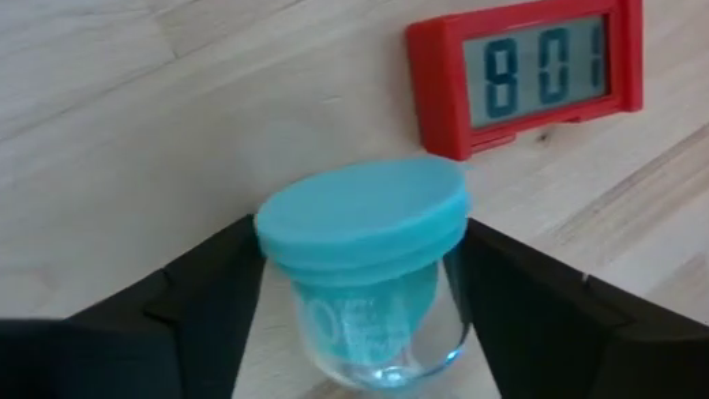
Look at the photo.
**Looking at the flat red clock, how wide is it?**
3.0 cm or so.

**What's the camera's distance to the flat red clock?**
Close to 10.6 cm.

